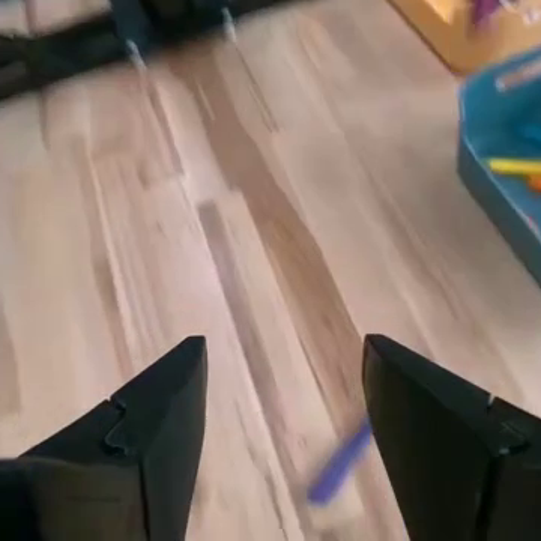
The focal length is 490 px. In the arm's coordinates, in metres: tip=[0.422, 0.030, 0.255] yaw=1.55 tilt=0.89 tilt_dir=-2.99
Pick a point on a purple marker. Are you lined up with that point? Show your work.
Purple marker: pixel (338, 462)
Where the gripper would land if lowered straight down: (339, 480)
Error right in the image ≈ 0.001 m
Error up in the image ≈ 0.012 m
Image right, in the arm's axes = (cos(yaw), sin(yaw)) = (cos(1.55), sin(1.55)) = (0.021, 1.000)
Image up, in the arm's axes = (-sin(yaw), cos(yaw)) = (-1.000, 0.021)
Move = error right × image right + error up × image up = 0.001 × (0.021, 1.000) + 0.012 × (-1.000, 0.021) = (-0.012, 0.001) m
Goal = tip + move = (0.422, 0.030) + (-0.012, 0.001) = (0.410, 0.031) m
Length of the move = √((-0.012)² + 0.001²) = 0.012 m
Lined up (within 0.02 m)? 0.012 < 0.02, so yes
